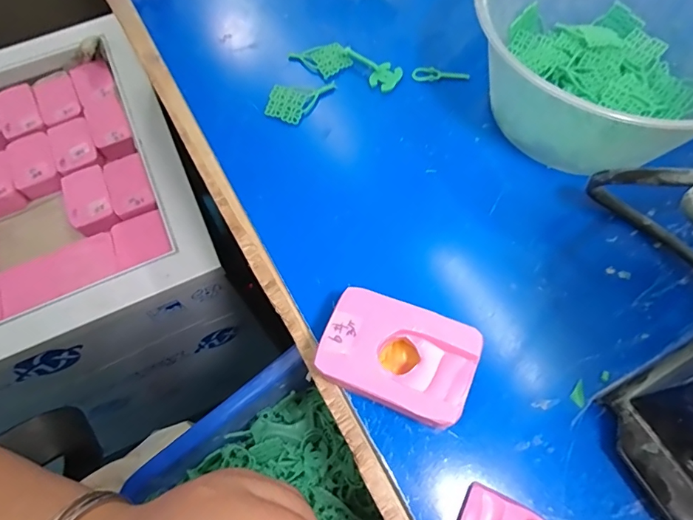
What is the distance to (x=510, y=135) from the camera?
0.957 feet

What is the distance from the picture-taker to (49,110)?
1.772 ft

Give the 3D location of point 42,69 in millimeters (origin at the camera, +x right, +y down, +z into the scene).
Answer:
(-383, -240, 569)

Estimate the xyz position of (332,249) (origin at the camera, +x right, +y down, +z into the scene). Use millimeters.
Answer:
(-8, -6, 273)

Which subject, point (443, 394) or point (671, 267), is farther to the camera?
point (671, 267)

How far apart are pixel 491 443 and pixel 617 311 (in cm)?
10.3

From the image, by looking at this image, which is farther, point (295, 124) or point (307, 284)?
point (295, 124)

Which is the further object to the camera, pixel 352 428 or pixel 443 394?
pixel 352 428

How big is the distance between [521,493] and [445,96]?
24.7 centimetres

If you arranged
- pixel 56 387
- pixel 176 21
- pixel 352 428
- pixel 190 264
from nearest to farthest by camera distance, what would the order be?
1. pixel 352 428
2. pixel 176 21
3. pixel 190 264
4. pixel 56 387

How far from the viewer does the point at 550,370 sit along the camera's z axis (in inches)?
9.27

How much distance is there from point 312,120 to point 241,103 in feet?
0.176

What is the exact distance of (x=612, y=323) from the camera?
24.5 centimetres

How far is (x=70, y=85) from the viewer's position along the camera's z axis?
55.7cm

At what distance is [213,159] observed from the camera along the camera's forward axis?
30.0cm

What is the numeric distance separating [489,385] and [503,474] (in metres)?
0.042

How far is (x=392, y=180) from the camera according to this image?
0.288 m

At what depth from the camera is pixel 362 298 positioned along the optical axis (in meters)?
0.222

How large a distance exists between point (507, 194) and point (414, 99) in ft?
0.312

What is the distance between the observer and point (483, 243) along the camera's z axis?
0.269 meters

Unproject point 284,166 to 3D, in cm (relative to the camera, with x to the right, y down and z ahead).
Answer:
(-4.1, -6.2, 29.7)

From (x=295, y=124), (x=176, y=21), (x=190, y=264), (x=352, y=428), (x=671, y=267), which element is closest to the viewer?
(x=352, y=428)

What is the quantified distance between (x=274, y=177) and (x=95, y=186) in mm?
307
